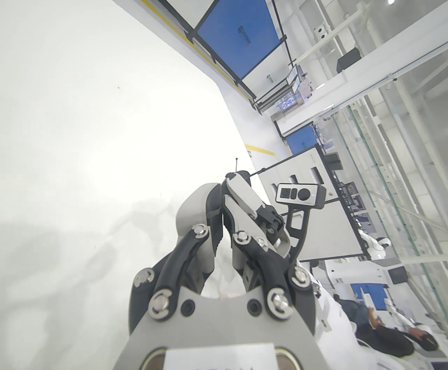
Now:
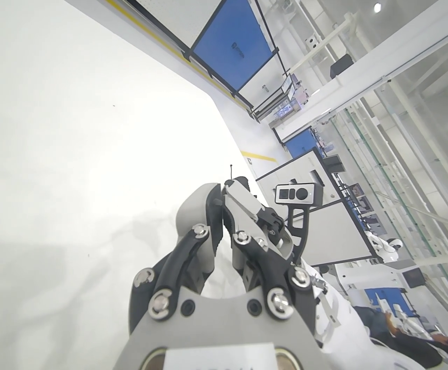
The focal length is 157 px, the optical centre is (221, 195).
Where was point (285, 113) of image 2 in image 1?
[288, 106]
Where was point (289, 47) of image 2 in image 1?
[296, 35]
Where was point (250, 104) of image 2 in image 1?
[252, 94]
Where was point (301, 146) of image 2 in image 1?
[301, 141]
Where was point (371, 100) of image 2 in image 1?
[375, 99]
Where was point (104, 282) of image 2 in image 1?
[104, 270]
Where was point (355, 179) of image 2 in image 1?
[351, 177]
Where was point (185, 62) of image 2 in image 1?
[188, 43]
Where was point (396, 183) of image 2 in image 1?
[390, 183]
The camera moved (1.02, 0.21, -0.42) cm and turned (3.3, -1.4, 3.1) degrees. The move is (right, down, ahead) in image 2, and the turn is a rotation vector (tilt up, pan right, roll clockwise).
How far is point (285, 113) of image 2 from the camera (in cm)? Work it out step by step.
In image 1: (288, 106)
Lens distortion: small
Corrected for the turn = (288, 106) rotated by (-3.3, 1.4, -3.1) degrees = (286, 113)
Disparity in x = 286 - 285 = 1 px, too small to triangulate
Estimated depth ≈ 386.7 cm
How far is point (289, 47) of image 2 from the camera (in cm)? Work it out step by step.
In image 1: (296, 35)
Lens distortion: small
Corrected for the turn = (296, 35) rotated by (-3.3, 1.4, -3.1) degrees = (288, 47)
Disparity in x = 288 - 289 = -1 px, too small to triangulate
Estimated depth ≈ 393.1 cm
